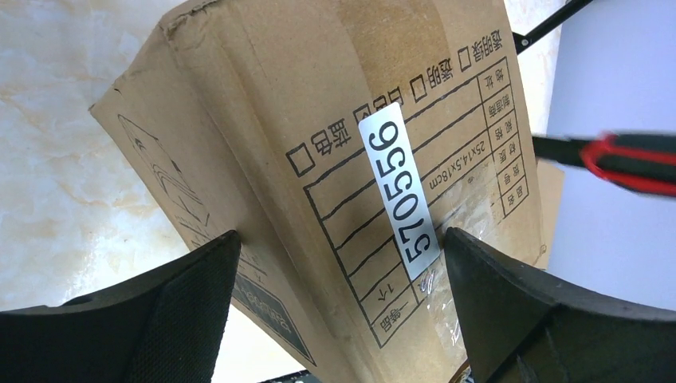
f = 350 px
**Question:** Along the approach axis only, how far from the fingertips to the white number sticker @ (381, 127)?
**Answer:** It's 1.0 centimetres.

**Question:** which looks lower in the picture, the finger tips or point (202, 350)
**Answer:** Point (202, 350) is lower in the picture.

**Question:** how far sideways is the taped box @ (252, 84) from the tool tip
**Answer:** My estimate is 2.4 centimetres to the left.

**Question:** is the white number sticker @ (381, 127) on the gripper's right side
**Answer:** Yep.

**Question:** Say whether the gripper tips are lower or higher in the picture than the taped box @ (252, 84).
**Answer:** In the picture, the gripper tips appear lower than the taped box @ (252, 84).

